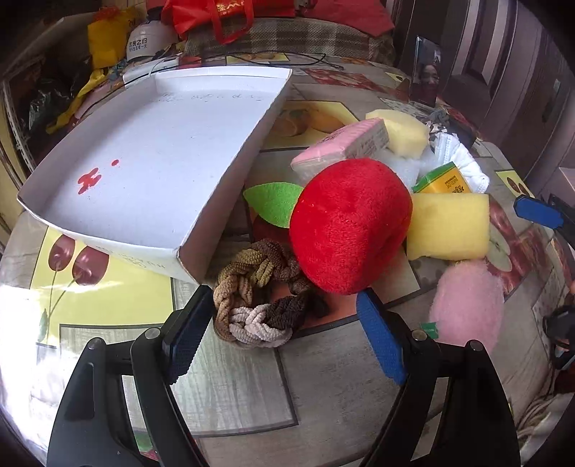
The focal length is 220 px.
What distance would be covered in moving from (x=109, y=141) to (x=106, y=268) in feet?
0.632

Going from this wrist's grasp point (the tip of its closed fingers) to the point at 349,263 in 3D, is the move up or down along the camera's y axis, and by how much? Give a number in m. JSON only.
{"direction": "up", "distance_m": 0.022}

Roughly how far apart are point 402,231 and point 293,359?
0.091 m

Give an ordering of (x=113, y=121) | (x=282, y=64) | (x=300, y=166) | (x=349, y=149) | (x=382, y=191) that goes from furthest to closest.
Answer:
(x=282, y=64) > (x=113, y=121) > (x=300, y=166) > (x=349, y=149) > (x=382, y=191)

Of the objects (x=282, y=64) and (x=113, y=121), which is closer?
(x=113, y=121)

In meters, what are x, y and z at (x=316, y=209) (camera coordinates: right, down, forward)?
(0.014, -0.012, 0.099)

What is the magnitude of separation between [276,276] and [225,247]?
5.2 centimetres

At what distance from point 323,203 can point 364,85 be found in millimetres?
459

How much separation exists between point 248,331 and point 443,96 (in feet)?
3.347

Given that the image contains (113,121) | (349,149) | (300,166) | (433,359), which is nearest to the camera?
(433,359)

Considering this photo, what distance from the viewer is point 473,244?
10.4 cm

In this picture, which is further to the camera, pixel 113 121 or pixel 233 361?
pixel 113 121

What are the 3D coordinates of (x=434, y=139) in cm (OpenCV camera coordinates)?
(18.4, -11.8, 20.7)

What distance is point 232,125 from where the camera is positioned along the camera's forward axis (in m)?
0.225

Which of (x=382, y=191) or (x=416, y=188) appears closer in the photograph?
(x=382, y=191)

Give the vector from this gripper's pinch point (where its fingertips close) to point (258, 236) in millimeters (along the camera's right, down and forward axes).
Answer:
(-17, -34, 23)

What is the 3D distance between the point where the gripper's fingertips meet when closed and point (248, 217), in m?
0.062

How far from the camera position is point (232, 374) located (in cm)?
10.1

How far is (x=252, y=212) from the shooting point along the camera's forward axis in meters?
0.164

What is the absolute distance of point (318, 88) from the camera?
1.074 feet

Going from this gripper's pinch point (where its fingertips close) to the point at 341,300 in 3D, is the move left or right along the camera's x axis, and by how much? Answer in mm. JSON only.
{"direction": "right", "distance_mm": 36}

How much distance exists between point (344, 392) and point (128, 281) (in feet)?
0.504

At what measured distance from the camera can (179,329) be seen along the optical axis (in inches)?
2.89

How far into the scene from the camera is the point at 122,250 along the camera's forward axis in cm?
9.8

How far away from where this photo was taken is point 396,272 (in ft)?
0.476

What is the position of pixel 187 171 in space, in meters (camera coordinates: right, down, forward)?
(-0.086, -0.057, 0.177)

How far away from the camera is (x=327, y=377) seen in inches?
4.09
